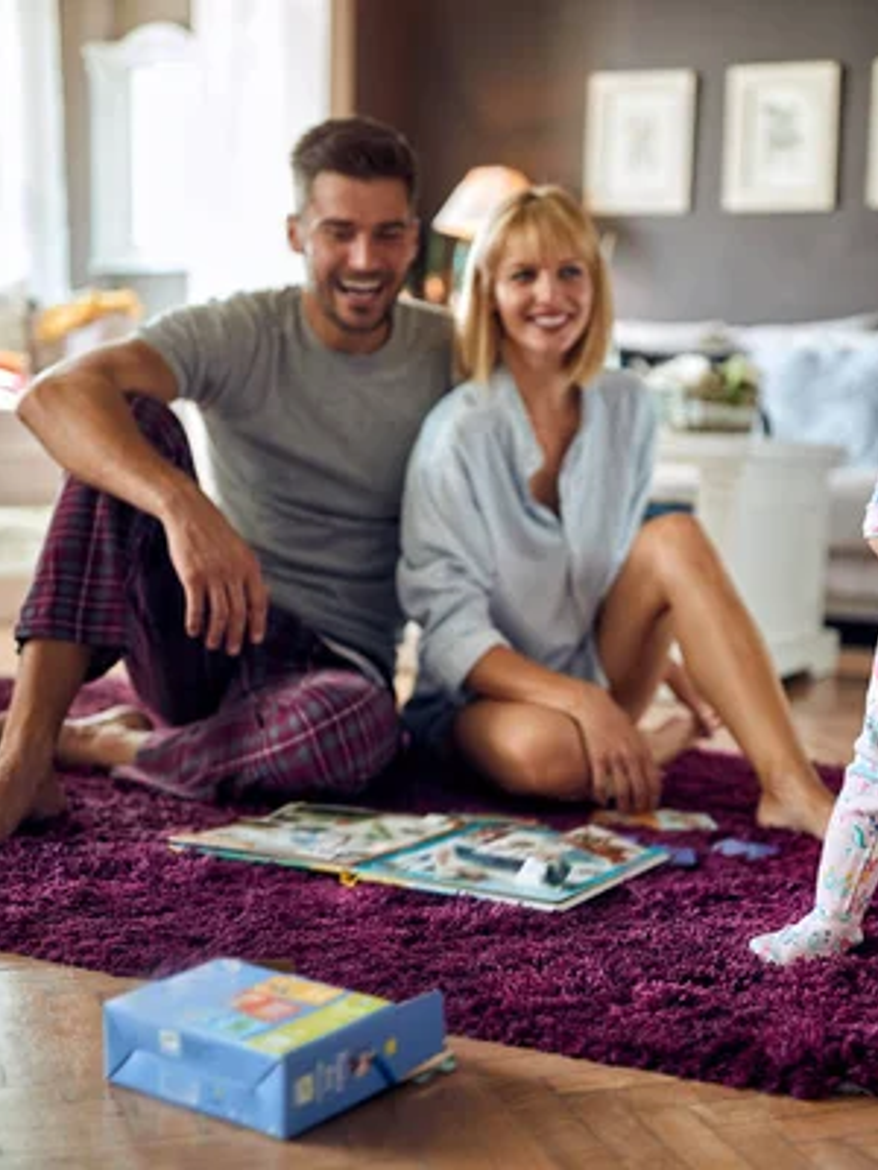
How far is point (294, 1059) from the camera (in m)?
1.167
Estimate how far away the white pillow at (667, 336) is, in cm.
507.0
